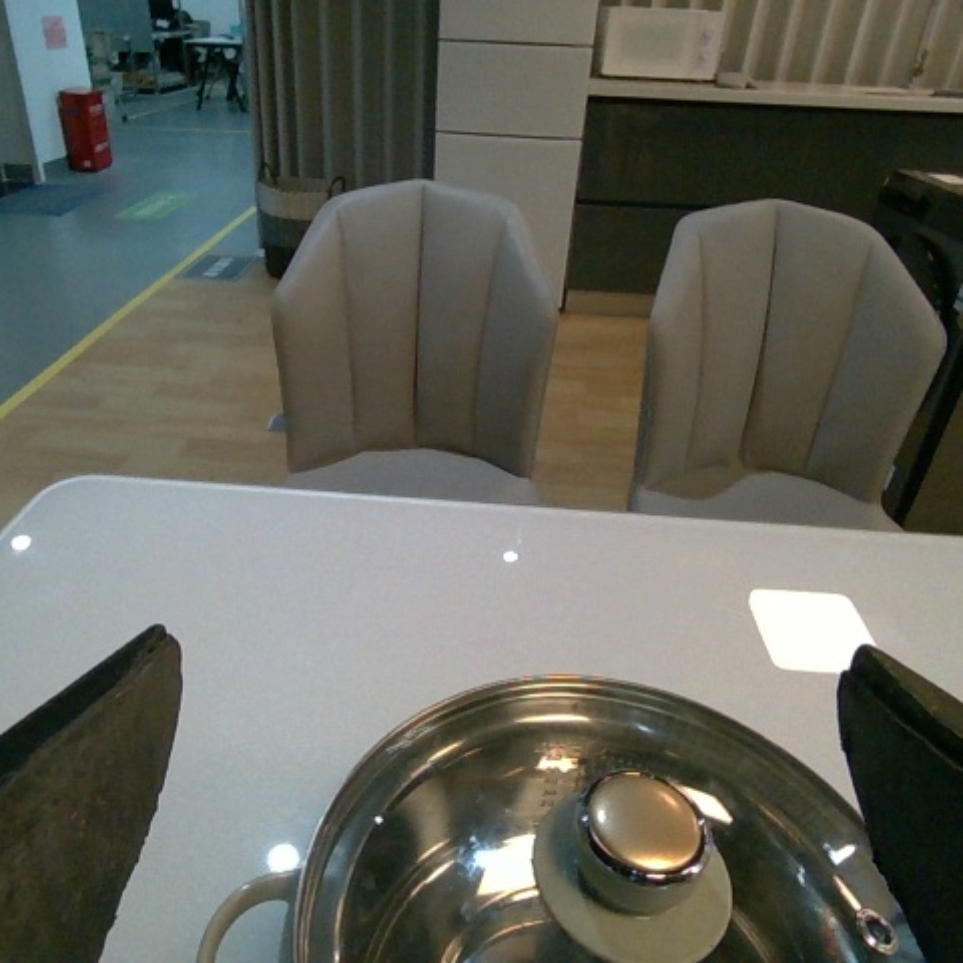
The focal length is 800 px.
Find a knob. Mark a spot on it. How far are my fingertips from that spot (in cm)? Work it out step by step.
Where the fingertips would meet: pixel (504, 662), depth: about 10.2 cm
Knob: pixel (640, 831), depth: about 26.0 cm
Forward = object depth - fingertip depth = 26.0 - 10.2 = 15.8 cm
Right of the fingertips: about 5.9 cm
Down from the fingertips: about 8.9 cm
Straight-line distance = sqrt(forward^2 + right^2 + down^2) = sqrt(15.8^2 + 5.9^2 + 8.9^2) = 19.1 cm
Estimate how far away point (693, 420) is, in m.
1.427
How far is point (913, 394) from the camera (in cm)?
129.5
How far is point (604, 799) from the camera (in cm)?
27.0
